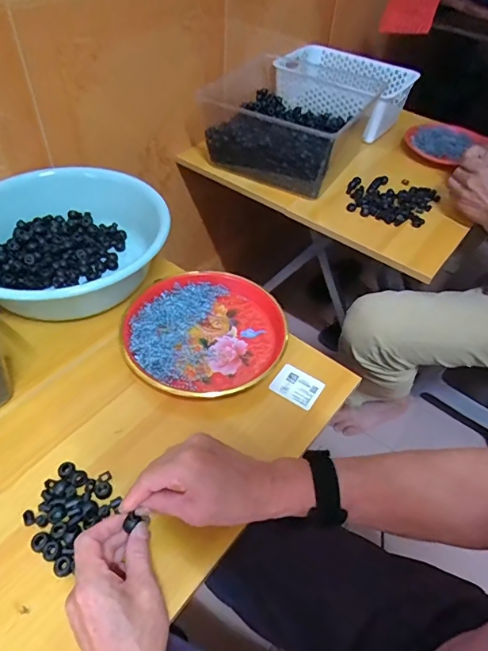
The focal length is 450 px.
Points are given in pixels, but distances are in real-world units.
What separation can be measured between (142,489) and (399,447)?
2.745ft

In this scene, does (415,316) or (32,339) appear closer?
(32,339)

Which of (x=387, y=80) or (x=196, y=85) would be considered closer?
(x=196, y=85)

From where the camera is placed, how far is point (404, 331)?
28.52 inches

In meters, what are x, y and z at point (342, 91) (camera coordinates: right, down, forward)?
(0.202, -0.479, 0.921)

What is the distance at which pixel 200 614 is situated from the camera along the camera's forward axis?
31.49 inches

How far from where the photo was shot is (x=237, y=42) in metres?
1.19

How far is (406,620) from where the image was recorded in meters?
0.45

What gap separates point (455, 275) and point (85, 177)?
0.98m

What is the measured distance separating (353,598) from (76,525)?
29.5 centimetres

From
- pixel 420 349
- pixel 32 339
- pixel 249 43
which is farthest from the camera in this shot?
pixel 249 43

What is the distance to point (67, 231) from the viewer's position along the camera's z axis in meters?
0.71

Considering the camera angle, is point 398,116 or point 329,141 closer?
point 329,141

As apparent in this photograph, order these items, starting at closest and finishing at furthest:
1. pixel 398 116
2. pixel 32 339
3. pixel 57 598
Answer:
pixel 57 598 < pixel 32 339 < pixel 398 116

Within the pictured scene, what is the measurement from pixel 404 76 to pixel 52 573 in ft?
3.60

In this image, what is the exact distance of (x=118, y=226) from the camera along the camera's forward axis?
727mm

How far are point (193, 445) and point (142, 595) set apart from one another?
124 millimetres

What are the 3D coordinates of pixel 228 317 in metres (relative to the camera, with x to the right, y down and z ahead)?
(-0.022, -0.012, 0.647)

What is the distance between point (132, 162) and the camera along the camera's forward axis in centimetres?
89.5

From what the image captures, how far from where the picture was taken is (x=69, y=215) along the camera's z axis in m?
0.73

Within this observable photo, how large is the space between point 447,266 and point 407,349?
0.58 m

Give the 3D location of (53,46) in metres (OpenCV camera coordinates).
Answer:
(-0.280, -0.410, 0.662)

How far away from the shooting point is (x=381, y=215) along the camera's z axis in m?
0.82
